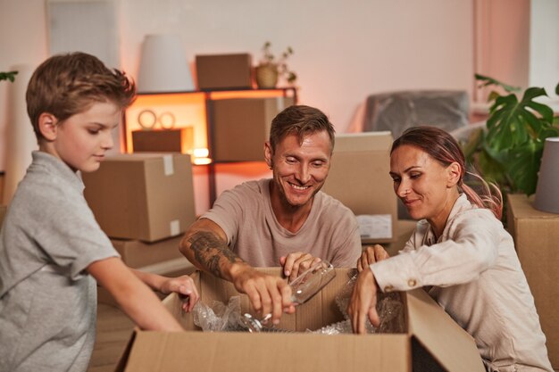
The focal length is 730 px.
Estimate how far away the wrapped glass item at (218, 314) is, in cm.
143.8
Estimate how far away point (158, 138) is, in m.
4.746
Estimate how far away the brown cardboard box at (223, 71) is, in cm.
493.4
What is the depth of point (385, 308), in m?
1.384
